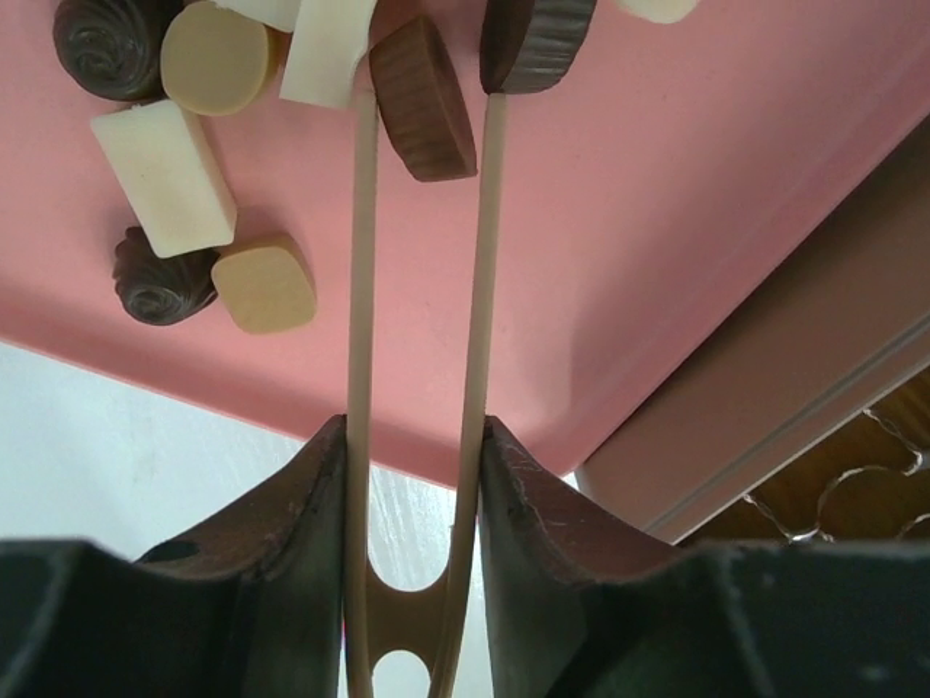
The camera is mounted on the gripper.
you're the gripper. is the pink tray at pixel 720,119 less than 23 cm from your fingertips?
a. Yes b. No
Answer: a
Is the white block at pixel 150,137 still farther away than 3.2 cm along the line the tool tip is pointing?
a. Yes b. No
Answer: a
Find the distance between the chocolate at pixel 163,287 and the camera.
a. 16.5 cm b. 64.3 cm c. 8.3 cm d. 32.5 cm
Answer: a
Is the closest approach of the TCP's axis to the white block at pixel 150,137 within 5 cm?
a. No b. Yes
Answer: a
Exercise: find the lateral displacement from the fingertips to the chocolate at pixel 163,287.
a. left: 6.6 cm b. right: 6.6 cm
Answer: a
